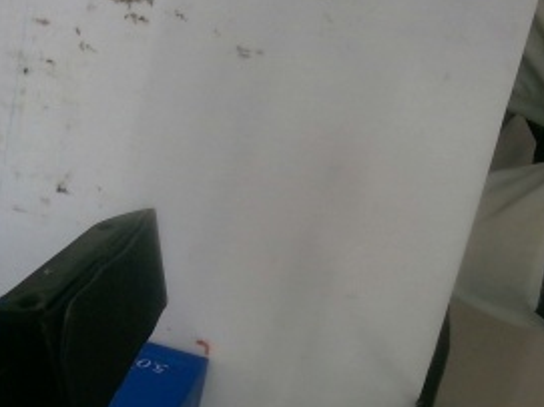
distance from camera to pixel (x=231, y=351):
29 cm
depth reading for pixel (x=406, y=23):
26 cm
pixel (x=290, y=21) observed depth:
26 cm
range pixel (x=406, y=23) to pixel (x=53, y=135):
23 cm
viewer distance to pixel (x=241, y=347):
29 cm
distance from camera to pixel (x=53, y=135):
29 cm
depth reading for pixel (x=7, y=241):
30 cm
